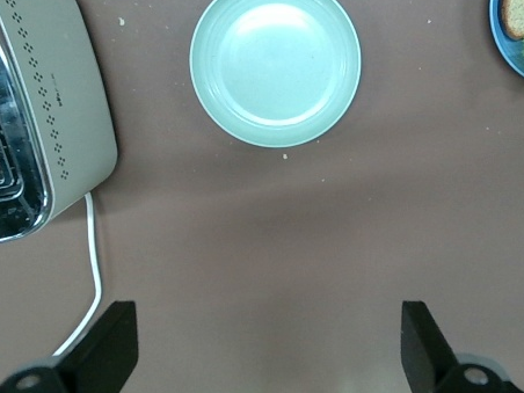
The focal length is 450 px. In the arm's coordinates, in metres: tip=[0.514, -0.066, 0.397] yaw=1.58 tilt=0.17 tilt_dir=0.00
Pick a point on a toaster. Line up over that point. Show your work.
Toaster: pixel (15, 100)
Spot straight below the gripper: (290, 109)
Error right in the picture ~ -0.225 m
Error up in the picture ~ 0.046 m
Picture right, in the arm's axes = (cos(yaw), sin(yaw)) = (cos(1.58), sin(1.58)) = (-0.009, 1.000)
Picture up, in the arm's axes = (-sin(yaw), cos(yaw)) = (-1.000, -0.009)
Move = error right * picture right + error up * picture up = -0.225 * (-0.009, 1.000) + 0.046 * (-1.000, -0.009) = (-0.044, -0.225) m
Target = tip + move = (0.514, -0.066) + (-0.044, -0.225) = (0.470, -0.291) m
Distance to move = sqrt((-0.044)**2 + (-0.225)**2) = 0.229 m
Lined up already (within 0.02 m)? 0.229 >= 0.02, so no
